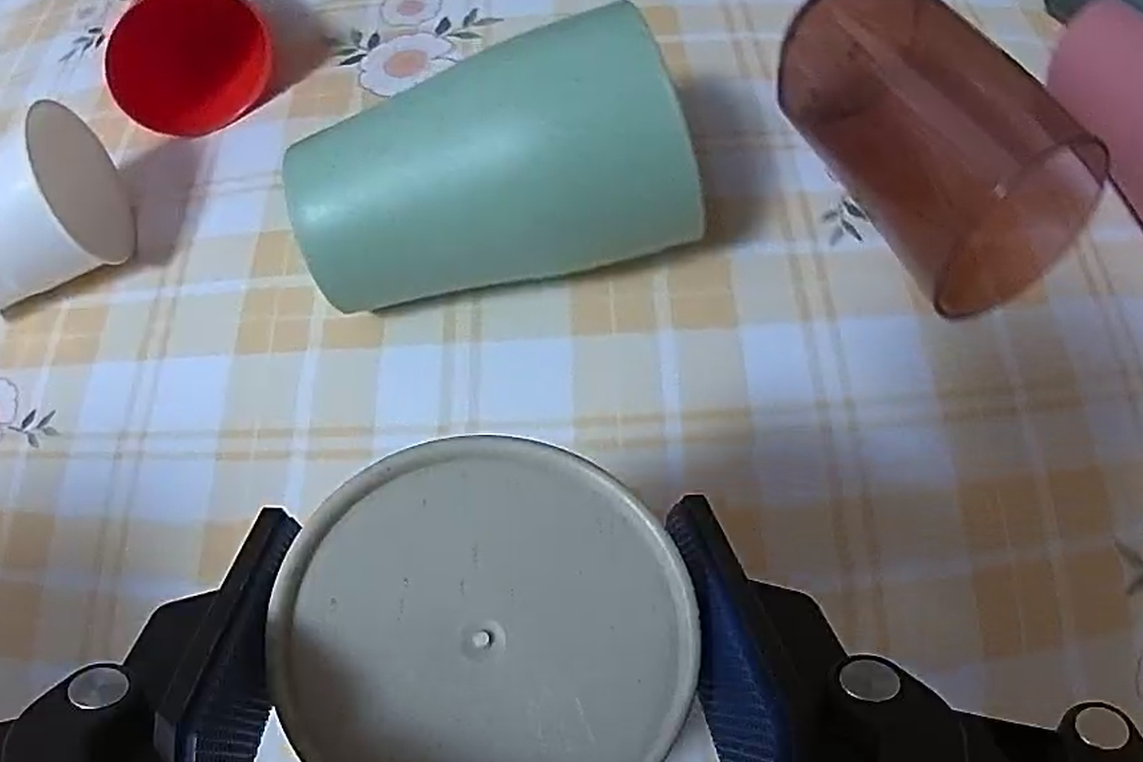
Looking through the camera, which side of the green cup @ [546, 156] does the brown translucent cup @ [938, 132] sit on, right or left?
right

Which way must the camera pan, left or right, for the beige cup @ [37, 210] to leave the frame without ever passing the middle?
right

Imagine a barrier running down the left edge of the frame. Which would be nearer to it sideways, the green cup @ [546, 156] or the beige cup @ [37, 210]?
the beige cup

